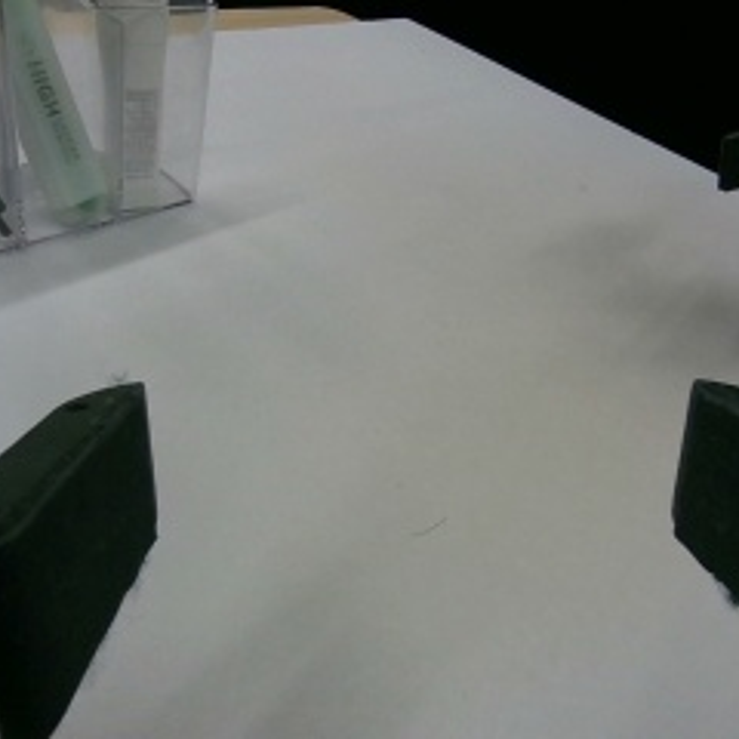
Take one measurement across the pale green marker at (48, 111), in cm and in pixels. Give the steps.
Physical size ≈ 2.0 cm
Edges: (20, 122), (75, 102)
Size in pixels = √((75 − 20)² + (122 − 102)²) = 59 px
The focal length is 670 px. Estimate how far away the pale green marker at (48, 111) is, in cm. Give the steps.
Depth = focal length × physical size / size in pixels = 670 × 2.0 / 59 = 22.7 cm
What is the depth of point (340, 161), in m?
0.38
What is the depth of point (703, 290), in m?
0.37
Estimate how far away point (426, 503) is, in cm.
21.3
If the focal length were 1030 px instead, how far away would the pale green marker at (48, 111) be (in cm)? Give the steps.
Depth = focal length × physical size / size in pixels = 1030 × 2.0 / 59 = 34.9 cm
